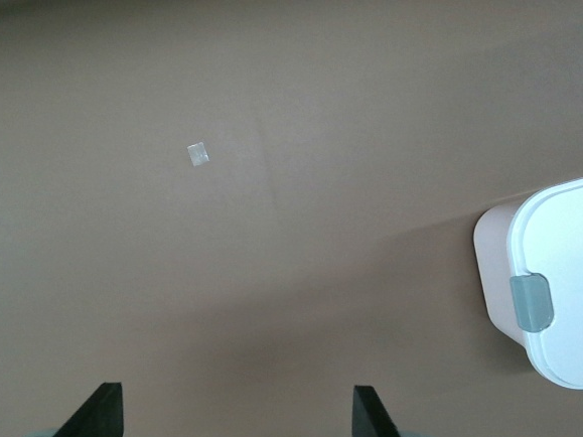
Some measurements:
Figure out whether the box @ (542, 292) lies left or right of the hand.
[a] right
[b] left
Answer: a
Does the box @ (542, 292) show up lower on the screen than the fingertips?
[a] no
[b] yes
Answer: a
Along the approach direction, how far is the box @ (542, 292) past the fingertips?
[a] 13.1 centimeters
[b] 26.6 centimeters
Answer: b
